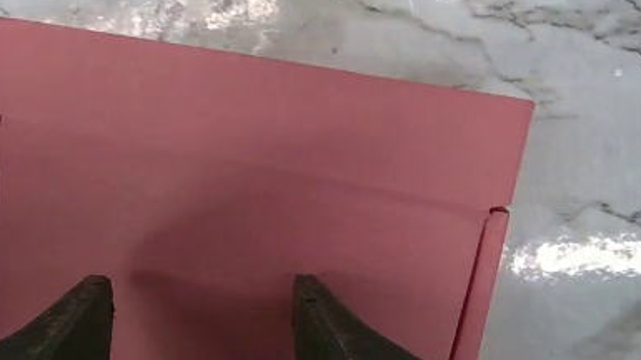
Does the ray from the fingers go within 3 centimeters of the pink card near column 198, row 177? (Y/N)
Y.
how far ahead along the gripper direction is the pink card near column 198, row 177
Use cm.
2.2 centimeters.
